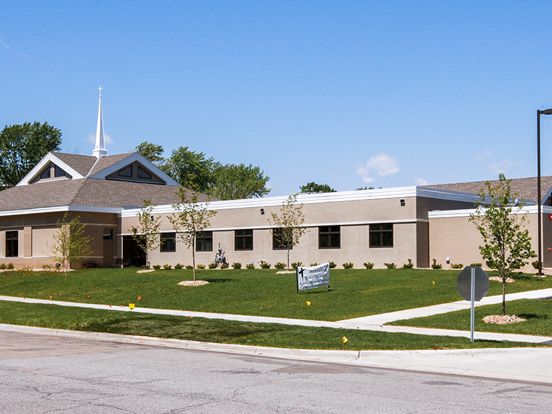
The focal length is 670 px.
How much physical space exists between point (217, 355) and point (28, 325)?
8079mm

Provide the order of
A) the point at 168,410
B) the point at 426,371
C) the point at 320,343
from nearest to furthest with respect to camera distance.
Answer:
1. the point at 168,410
2. the point at 426,371
3. the point at 320,343

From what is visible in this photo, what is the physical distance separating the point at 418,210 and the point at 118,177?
86.7 feet

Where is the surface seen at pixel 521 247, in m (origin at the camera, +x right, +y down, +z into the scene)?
(6.83, 1.12, 18.87)

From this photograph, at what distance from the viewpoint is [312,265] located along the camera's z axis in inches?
1535

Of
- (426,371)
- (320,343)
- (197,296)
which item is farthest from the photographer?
(197,296)

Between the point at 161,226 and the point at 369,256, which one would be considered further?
the point at 161,226

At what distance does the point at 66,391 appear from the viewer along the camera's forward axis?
927 cm

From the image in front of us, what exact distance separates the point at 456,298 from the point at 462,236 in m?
13.0

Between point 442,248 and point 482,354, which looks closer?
point 482,354

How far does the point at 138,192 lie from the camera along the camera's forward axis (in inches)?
2005

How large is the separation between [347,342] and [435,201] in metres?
24.1

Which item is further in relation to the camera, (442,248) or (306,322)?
(442,248)

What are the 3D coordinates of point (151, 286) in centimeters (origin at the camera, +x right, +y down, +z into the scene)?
(-538, 344, 2888)

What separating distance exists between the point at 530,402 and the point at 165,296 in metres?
18.7

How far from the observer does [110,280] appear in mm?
32570

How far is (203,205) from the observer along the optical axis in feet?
144

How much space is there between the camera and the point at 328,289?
2596 cm

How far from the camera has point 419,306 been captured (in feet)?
71.5

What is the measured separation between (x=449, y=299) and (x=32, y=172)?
41630mm

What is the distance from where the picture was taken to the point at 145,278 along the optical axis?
32.5 meters

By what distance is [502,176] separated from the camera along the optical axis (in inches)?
818

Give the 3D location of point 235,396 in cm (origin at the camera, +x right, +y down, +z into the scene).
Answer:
(-54, 256, 908)
